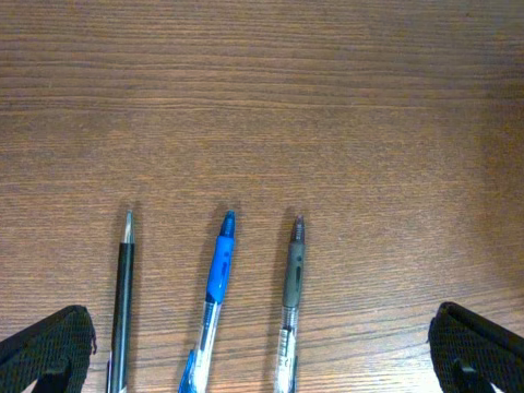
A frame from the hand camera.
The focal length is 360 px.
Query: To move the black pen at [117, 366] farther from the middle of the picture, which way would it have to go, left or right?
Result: left
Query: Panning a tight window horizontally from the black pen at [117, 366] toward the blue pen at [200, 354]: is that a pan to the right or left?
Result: right
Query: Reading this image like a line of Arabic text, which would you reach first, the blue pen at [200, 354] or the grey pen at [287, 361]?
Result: the grey pen
